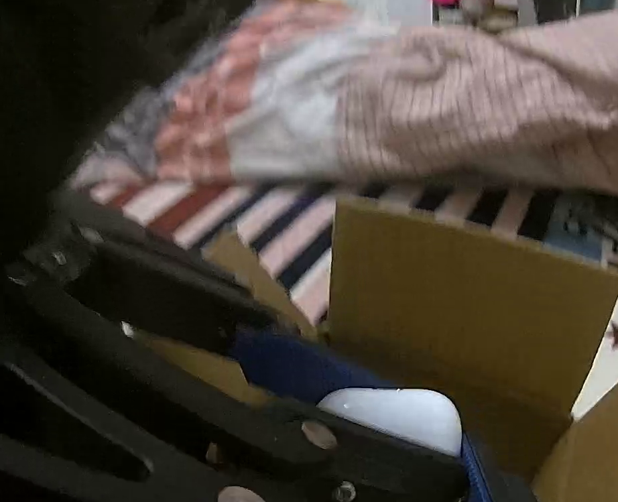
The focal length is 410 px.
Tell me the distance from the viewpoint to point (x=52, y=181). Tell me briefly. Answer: It's roughly 3.1 inches from the lens.
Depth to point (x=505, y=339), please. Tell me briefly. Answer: Roughly 6.2 inches.
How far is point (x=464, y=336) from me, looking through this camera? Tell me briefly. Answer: Point (x=464, y=336) sits about 6.7 inches away.
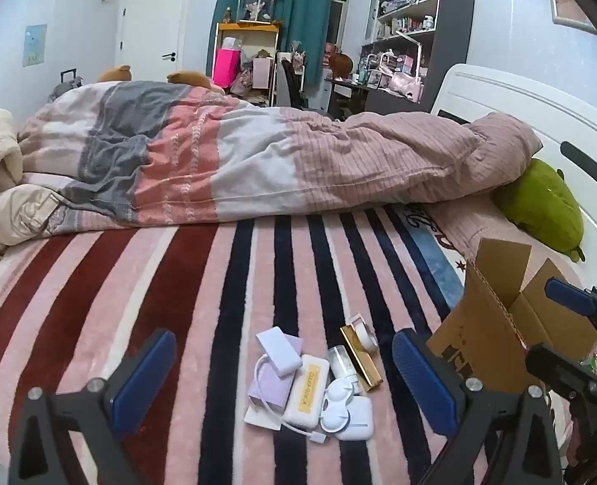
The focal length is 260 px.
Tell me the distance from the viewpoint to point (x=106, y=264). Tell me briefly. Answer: It's roughly 12.6 inches from the lens.
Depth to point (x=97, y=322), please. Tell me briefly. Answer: Roughly 9.5 inches.
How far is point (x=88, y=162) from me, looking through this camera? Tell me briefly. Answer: Point (x=88, y=162) sits about 15.1 inches away.
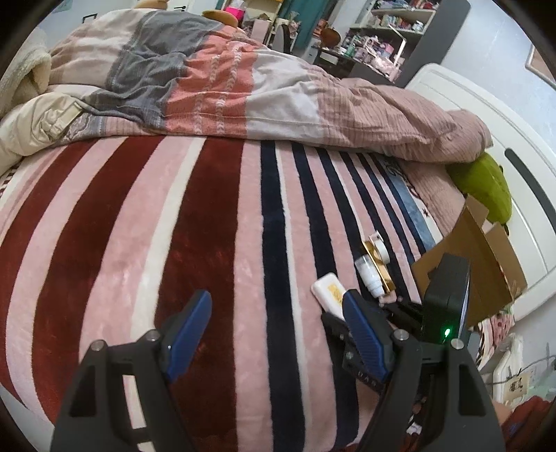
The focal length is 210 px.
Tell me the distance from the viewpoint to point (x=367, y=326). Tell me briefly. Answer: It's roughly 3.2 inches from the lens.
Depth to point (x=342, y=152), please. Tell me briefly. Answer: Roughly 20.3 inches.
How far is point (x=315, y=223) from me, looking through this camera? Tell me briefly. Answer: Point (x=315, y=223) sits about 12.1 inches away.
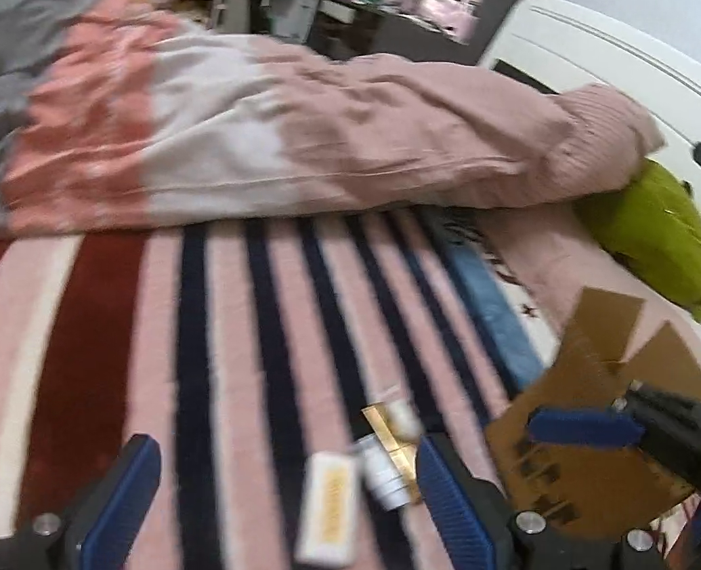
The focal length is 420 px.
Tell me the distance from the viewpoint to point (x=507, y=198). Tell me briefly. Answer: It's roughly 24.4 inches from the lens.
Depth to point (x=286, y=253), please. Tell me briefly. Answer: Roughly 18.0 inches.
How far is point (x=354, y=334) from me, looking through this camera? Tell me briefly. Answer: Point (x=354, y=334) sits about 15.8 inches away.
